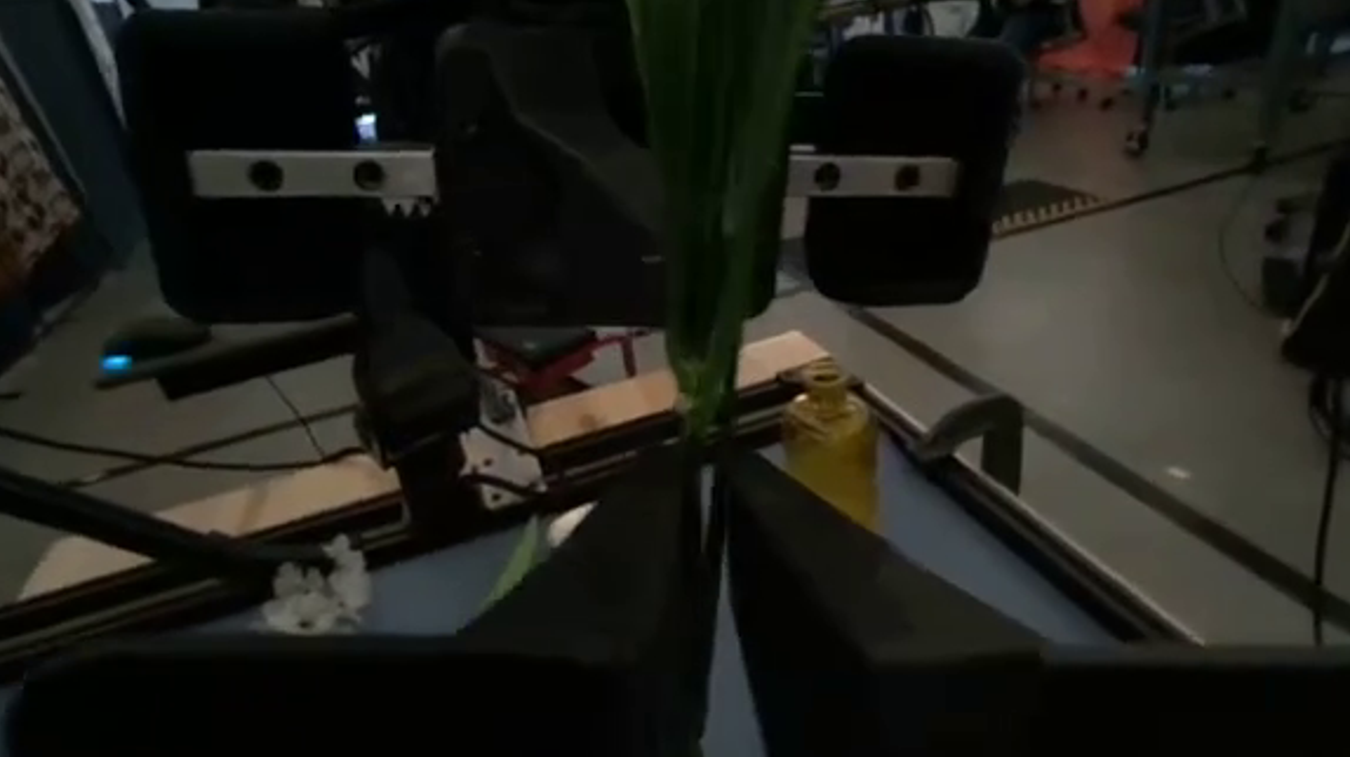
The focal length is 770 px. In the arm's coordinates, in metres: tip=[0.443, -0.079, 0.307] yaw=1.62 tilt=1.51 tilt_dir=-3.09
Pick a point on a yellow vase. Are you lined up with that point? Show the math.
Yellow vase: at (824, 445)
Spot straight below the gripper: (706, 479)
Gap right in the picture ~ 0.078 m
Gap up in the picture ~ 0.340 m
Picture right, in the arm's axes = (cos(yaw), sin(yaw)) = (cos(1.62), sin(1.62)) = (-0.049, 0.999)
Picture up, in the arm's axes = (-sin(yaw), cos(yaw)) = (-0.999, -0.049)
Move = gap right * picture right + gap up * picture up = 0.078 * (-0.049, 0.999) + 0.340 * (-0.999, -0.049) = (-0.343, 0.061) m
New position = tip + move = (0.443, -0.079) + (-0.343, 0.061) = (0.100, -0.018) m
Length of the move = sqrt((-0.343)**2 + 0.061**2) = 0.348 m
Lined up (within 0.02 m)? 0.348 >= 0.02, so no
